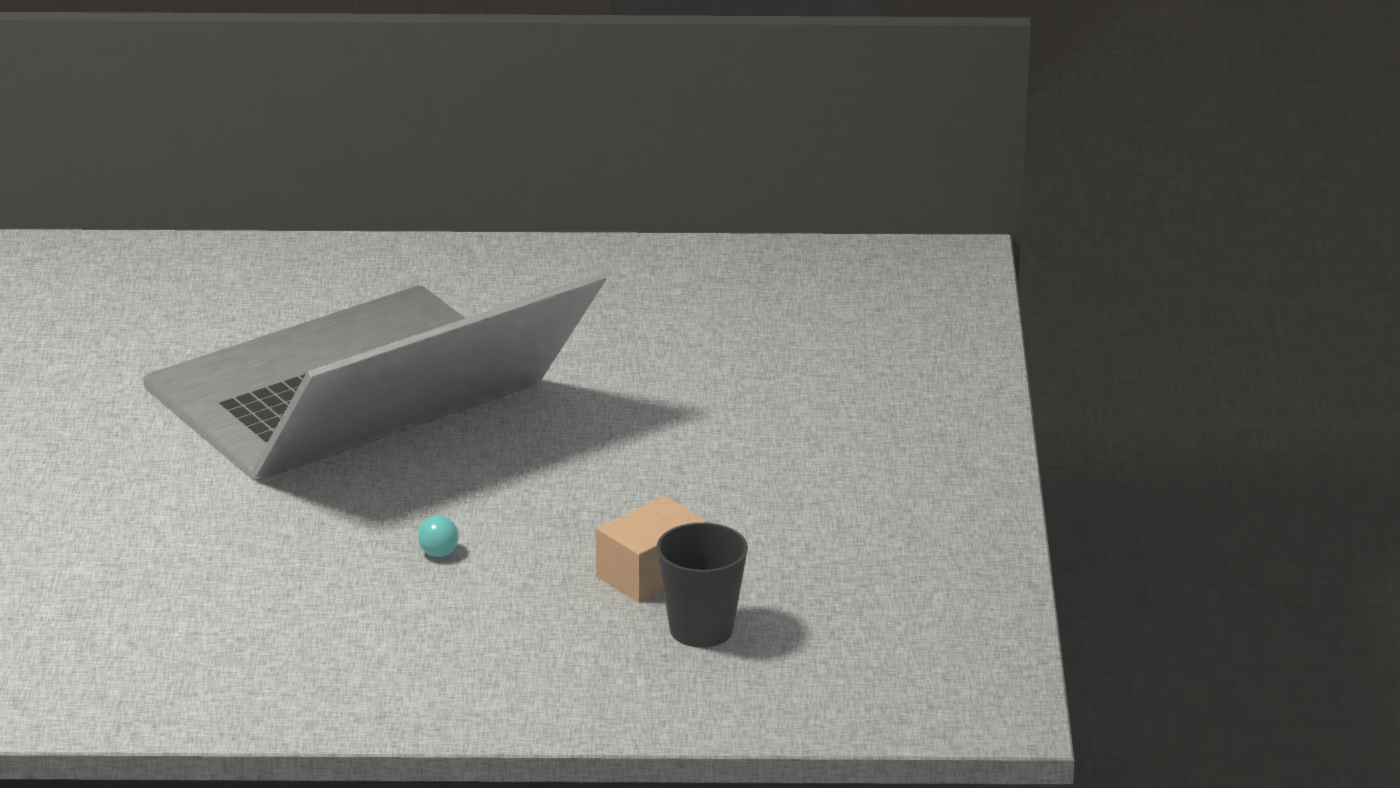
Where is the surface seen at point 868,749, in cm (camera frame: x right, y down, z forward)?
(15.2, 32.1, 423.2)

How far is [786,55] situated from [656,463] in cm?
54.1

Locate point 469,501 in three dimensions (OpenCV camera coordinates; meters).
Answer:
(-0.226, 0.105, 4.592)

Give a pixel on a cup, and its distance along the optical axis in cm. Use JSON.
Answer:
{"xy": [701, 581], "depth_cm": 432.2}

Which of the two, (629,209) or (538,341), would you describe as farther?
(629,209)

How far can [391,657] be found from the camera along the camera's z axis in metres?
4.355

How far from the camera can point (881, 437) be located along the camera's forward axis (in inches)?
185.08

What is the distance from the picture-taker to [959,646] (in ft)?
14.360

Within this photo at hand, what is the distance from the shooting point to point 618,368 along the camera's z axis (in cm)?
481.6

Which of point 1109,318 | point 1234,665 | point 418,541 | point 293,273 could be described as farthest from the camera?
point 1109,318

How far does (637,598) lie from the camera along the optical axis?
443.6cm

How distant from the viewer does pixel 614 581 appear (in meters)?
4.456

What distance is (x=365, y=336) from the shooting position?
4.845 meters

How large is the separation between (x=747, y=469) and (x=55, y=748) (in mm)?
796

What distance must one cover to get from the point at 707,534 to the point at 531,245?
73.9 centimetres

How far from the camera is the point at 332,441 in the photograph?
4634 millimetres

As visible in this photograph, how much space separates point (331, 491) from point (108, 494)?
21.9 centimetres

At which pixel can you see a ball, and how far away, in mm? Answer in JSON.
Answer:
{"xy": [438, 536], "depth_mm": 4479}

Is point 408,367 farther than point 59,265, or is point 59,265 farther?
point 59,265
